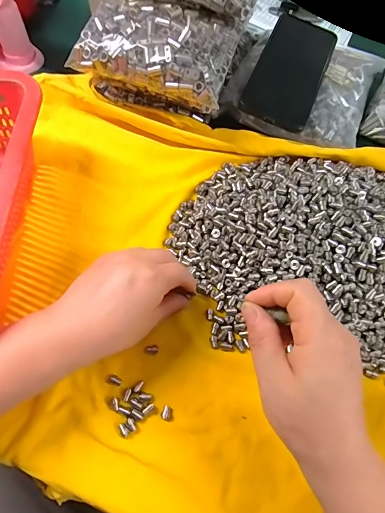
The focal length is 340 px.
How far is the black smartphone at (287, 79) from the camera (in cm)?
39.1
